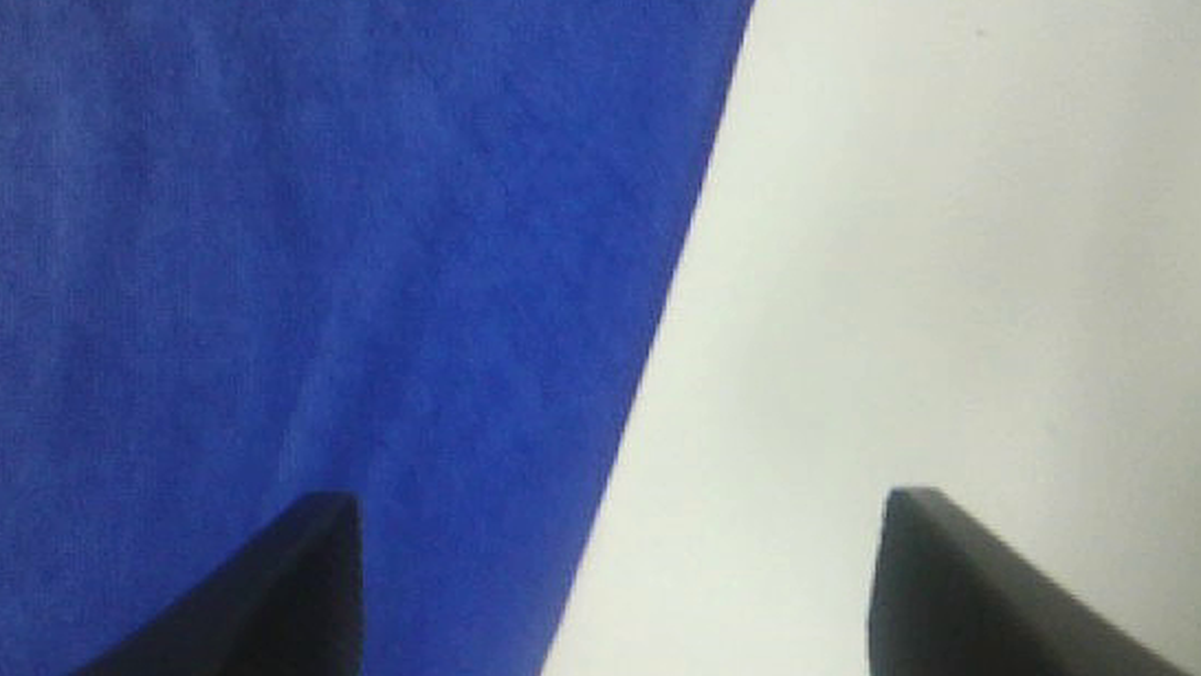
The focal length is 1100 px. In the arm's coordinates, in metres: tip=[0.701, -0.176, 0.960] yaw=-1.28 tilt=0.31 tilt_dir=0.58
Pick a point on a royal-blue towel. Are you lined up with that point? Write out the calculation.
Royal-blue towel: at (317, 97)
Going straight down, the gripper lands at: (662, 338)
Error right in the picture: about -0.109 m
Error up in the picture: about 0.073 m
Picture right, in the arm's axes = (cos(yaw), sin(yaw)) = (cos(-1.28), sin(-1.28)) = (0.287, -0.958)
Picture up, in the arm's axes = (-sin(yaw), cos(yaw)) = (0.958, 0.287)
Move = error right * picture right + error up * picture up = -0.109 * (0.287, -0.958) + 0.073 * (0.958, 0.287) = (0.039, 0.125) m
New position = tip + move = (0.701, -0.176) + (0.039, 0.125) = (0.740, -0.051) m
Distance to move = sqrt(0.039^2 + 0.125^2) = 0.131 m
Lined up (within 0.02 m)? 0.131 >= 0.02, so no
